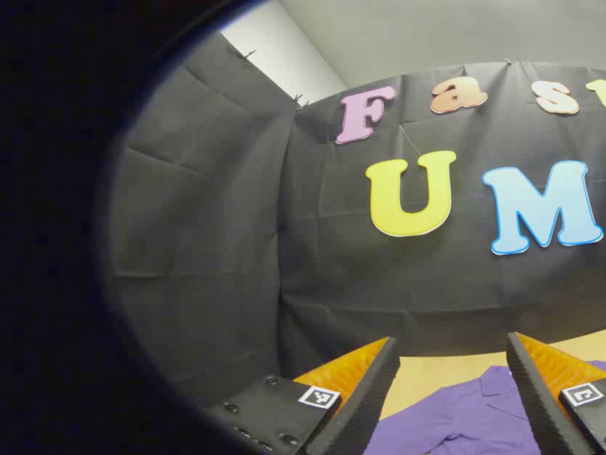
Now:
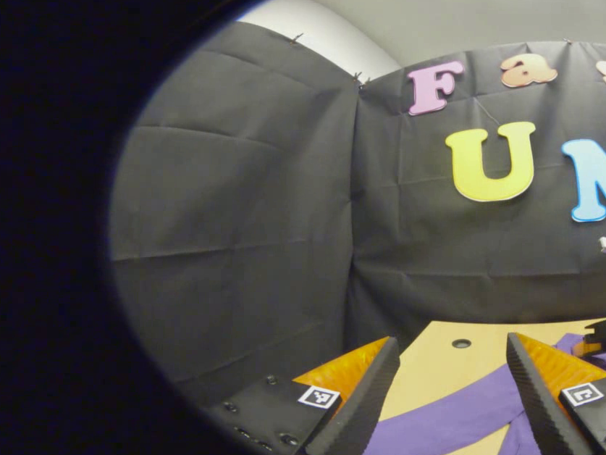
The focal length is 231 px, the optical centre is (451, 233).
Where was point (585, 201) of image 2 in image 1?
[505, 232]
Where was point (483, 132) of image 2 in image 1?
[403, 163]
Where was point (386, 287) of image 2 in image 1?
[313, 322]
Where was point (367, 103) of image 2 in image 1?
[300, 130]
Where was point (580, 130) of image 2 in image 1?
[504, 157]
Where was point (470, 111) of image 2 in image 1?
[394, 140]
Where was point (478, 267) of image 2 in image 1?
[397, 303]
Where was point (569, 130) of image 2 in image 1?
[492, 157]
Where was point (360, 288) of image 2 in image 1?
[291, 321]
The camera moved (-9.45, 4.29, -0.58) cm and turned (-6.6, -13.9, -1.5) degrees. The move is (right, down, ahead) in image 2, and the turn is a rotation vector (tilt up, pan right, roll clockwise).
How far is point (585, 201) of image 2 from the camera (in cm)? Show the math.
Same point in image 1: (505, 232)
Lens distortion: too large to triangulate
Depth by eye ≈ 62.9 cm
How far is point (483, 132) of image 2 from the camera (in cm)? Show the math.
Same point in image 1: (403, 163)
Lens distortion: too large to triangulate
Depth by eye ≈ 79.0 cm
